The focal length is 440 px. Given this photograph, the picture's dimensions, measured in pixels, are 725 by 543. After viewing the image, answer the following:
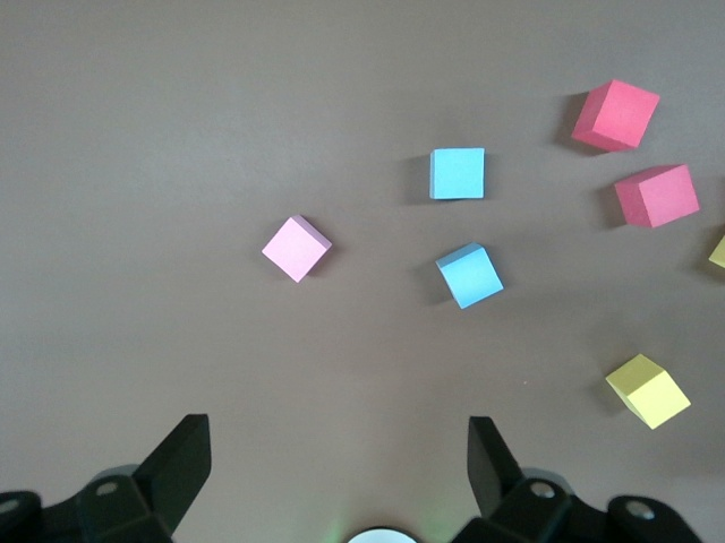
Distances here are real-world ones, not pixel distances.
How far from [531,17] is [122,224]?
61.8 cm

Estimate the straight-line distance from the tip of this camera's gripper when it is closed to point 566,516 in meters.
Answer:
0.087

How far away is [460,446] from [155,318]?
500 millimetres

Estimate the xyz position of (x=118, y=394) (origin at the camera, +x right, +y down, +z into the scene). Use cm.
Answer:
(-38.6, 18.4, 67.9)

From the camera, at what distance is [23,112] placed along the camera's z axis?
23.61 inches

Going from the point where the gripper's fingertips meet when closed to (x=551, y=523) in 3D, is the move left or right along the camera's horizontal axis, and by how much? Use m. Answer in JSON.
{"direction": "right", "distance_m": 0.050}

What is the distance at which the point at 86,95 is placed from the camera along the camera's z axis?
0.592m

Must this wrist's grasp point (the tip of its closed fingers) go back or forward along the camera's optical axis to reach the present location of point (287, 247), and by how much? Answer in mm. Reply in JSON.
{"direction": "forward", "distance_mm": 398}

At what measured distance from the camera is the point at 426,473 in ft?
2.240

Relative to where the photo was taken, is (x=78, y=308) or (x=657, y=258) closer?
(x=657, y=258)

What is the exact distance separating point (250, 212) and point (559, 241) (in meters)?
0.430

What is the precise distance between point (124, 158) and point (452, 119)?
454mm

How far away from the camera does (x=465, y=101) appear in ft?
1.885

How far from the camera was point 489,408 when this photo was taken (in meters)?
0.658

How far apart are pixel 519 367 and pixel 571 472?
19.6 centimetres

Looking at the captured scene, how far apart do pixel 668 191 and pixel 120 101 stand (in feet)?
2.356

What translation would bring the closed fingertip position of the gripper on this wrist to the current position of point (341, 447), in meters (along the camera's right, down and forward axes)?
(-0.028, 0.204, 0.516)

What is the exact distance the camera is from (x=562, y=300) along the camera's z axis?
24.44 inches

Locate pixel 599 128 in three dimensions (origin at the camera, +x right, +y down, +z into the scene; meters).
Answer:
(0.278, -0.177, 0.519)

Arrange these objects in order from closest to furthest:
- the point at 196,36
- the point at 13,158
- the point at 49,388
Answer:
1. the point at 196,36
2. the point at 13,158
3. the point at 49,388

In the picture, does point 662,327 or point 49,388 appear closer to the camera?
point 662,327

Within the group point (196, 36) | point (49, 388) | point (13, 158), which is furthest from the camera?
point (49, 388)

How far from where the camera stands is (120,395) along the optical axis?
0.679 m

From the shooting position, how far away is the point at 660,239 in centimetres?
59.9

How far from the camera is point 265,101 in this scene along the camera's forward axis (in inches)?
22.99

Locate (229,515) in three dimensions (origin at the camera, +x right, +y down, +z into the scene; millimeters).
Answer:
(-224, 392, 713)
